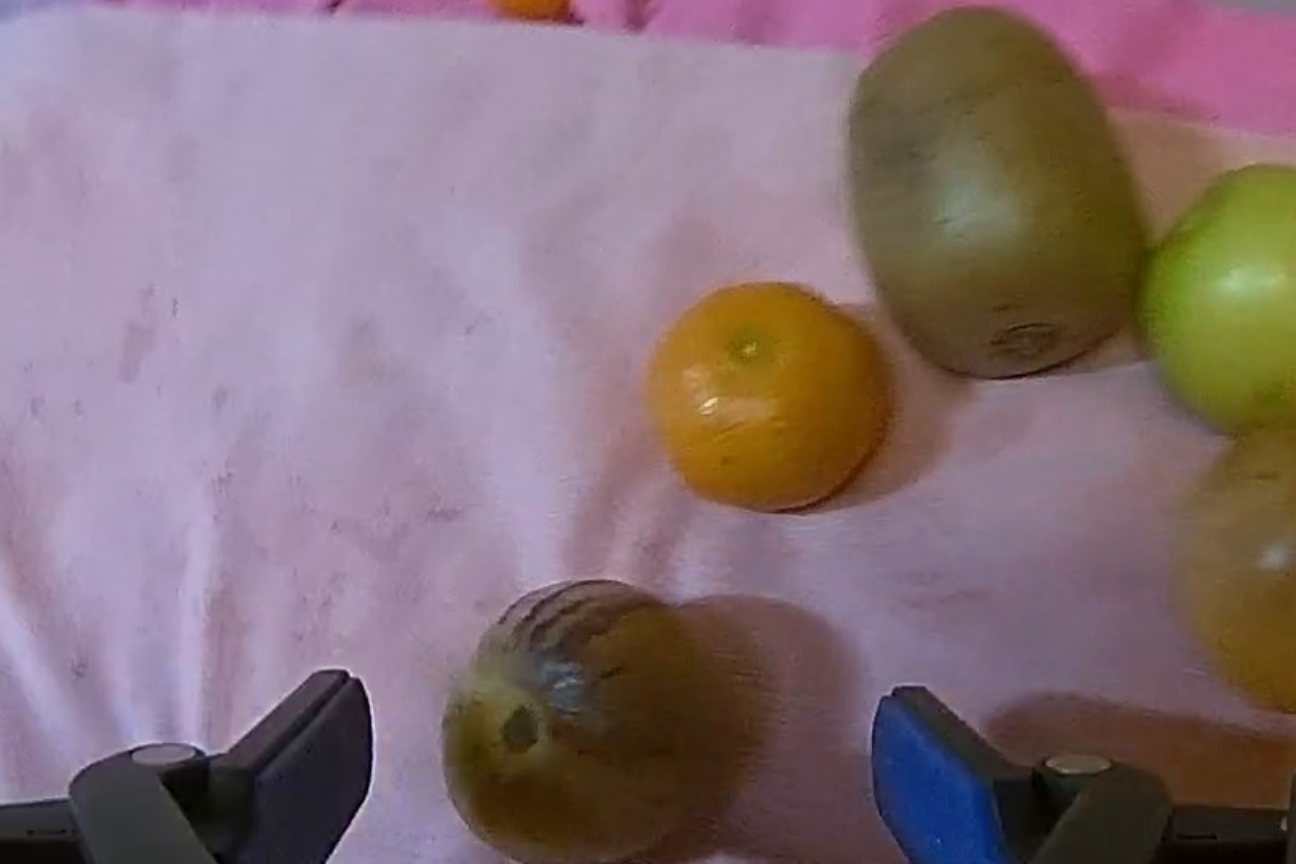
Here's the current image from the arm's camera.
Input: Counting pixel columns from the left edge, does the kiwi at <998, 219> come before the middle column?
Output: no
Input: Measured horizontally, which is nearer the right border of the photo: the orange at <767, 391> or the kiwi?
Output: the kiwi
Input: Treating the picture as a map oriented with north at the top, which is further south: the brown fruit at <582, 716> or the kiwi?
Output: the brown fruit
